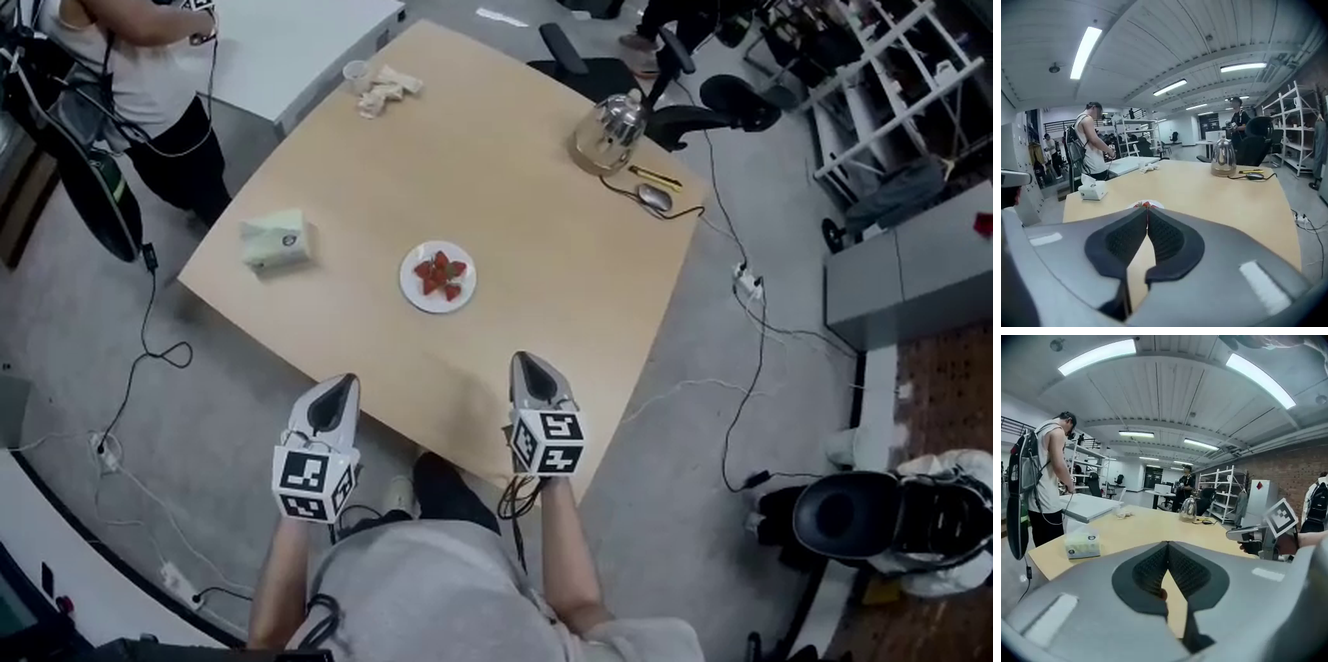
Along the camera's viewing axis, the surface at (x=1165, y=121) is 17.1 feet out.
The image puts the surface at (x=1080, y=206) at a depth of 1.2 feet.
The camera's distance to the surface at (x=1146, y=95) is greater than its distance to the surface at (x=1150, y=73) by 3.9 feet.
